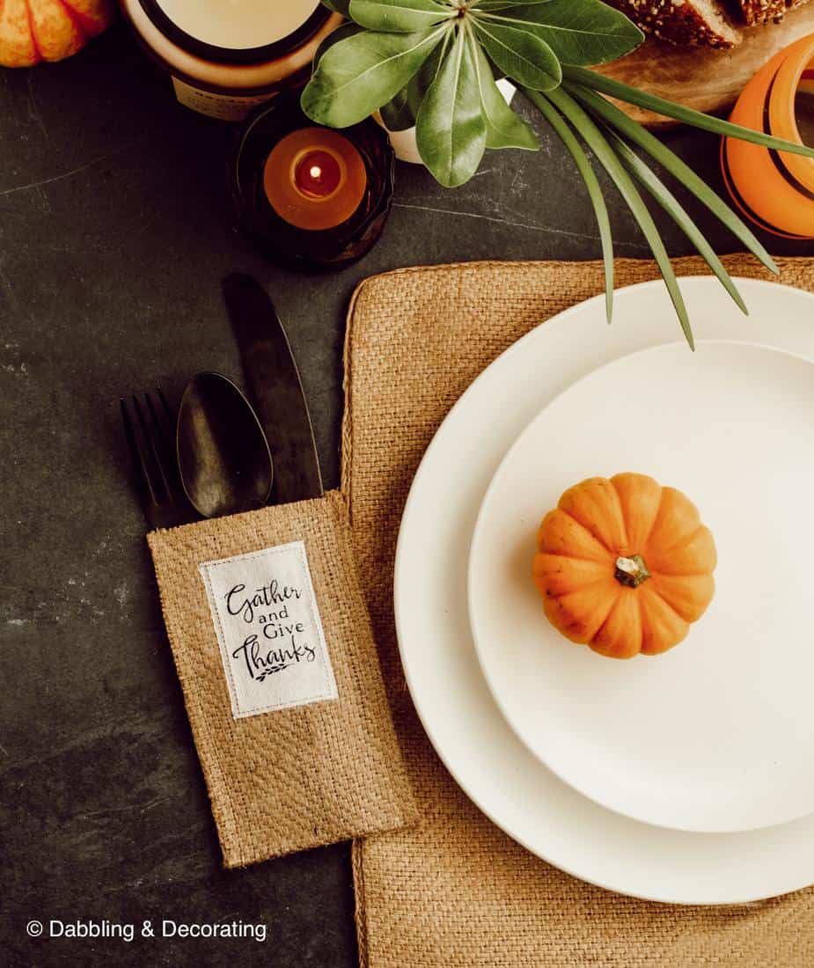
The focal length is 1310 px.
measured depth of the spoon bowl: 56.9 centimeters
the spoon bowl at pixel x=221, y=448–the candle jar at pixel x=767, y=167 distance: 26.1 centimeters
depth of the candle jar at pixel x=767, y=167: 54.9 centimeters
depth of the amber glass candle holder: 54.8 centimeters
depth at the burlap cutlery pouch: 56.9 centimeters
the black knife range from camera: 57.8 centimeters
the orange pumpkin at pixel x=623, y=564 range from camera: 51.3 centimeters
